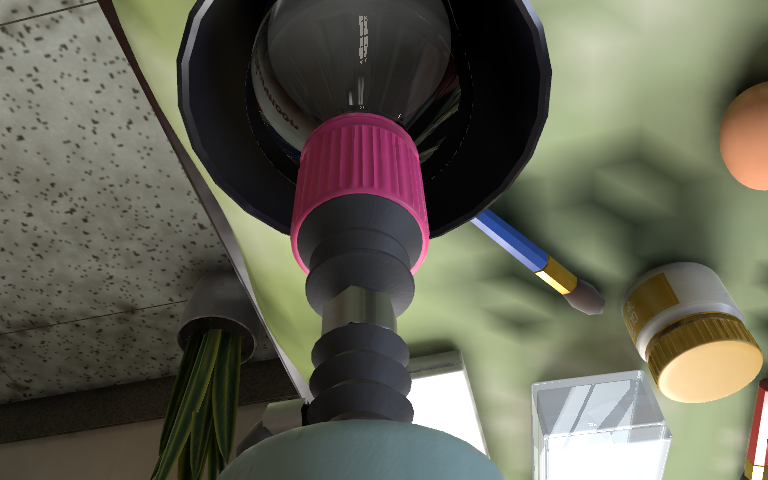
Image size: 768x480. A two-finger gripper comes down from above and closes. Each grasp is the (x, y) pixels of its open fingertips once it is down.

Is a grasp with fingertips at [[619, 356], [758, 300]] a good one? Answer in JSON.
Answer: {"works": true}

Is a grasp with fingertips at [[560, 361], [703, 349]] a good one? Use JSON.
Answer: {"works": false, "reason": "finger_hits_object"}

